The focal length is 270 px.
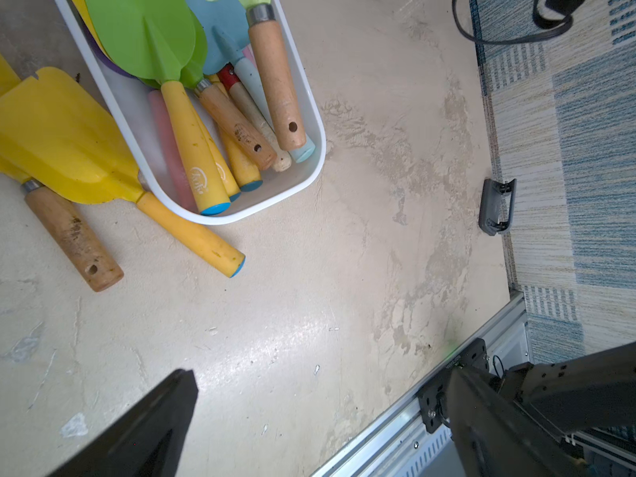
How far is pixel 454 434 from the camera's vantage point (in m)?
0.09

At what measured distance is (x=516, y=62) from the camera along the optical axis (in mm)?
549

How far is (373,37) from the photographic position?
396mm

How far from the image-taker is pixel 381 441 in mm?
392

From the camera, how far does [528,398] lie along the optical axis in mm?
347

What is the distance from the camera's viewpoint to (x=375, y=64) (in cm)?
39.7

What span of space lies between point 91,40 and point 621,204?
2.530 feet

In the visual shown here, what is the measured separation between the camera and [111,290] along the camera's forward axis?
229mm

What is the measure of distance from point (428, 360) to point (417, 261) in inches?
6.15

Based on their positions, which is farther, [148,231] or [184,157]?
[148,231]

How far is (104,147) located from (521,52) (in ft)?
2.43

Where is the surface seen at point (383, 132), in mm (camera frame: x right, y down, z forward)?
(100, -152, 403)

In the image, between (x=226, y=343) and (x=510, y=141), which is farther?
(x=510, y=141)

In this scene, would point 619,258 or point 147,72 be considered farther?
point 619,258

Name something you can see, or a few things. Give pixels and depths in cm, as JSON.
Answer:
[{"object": "table", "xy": [285, 330], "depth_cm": 31.2}]

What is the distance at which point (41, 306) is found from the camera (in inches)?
8.13

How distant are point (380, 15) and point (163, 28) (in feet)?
1.12

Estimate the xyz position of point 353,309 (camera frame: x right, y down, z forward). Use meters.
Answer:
(0.049, 0.091, 0.366)
